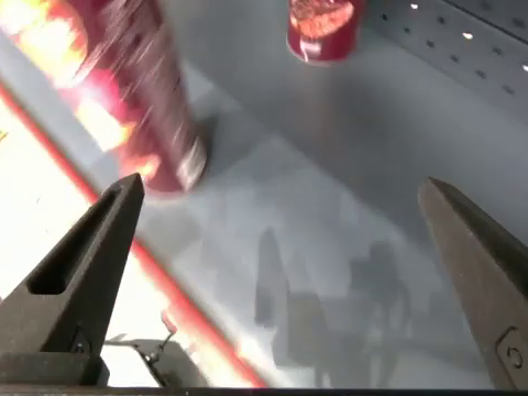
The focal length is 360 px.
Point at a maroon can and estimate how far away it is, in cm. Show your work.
Position in the image: (323, 20)
Edges: (288, 31), (356, 31)
Apparent span = 356 - 288 = 68 px
Real span ≈ 6.3 cm
Depth = focal length · real span / apparent span = 360 · 6.3 / 68 = 33.4 cm
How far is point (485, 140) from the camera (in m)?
0.31
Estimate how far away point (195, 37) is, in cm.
37.9
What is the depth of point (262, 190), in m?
0.30
